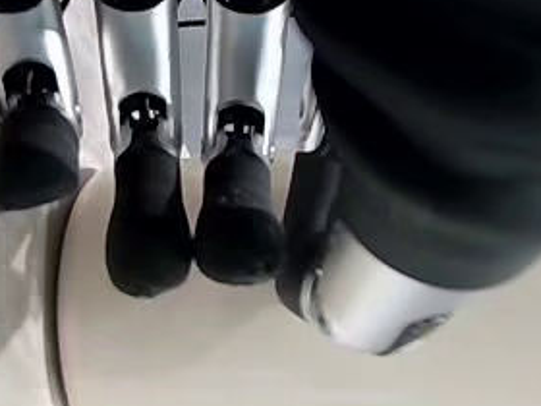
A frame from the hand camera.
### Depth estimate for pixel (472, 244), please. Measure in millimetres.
81 millimetres

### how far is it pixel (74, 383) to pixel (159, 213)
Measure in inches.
2.3 inches

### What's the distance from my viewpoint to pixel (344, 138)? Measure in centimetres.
8.1 centimetres

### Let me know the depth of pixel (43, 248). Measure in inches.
5.9 inches

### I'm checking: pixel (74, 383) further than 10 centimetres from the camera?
yes

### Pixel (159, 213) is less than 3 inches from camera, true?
no

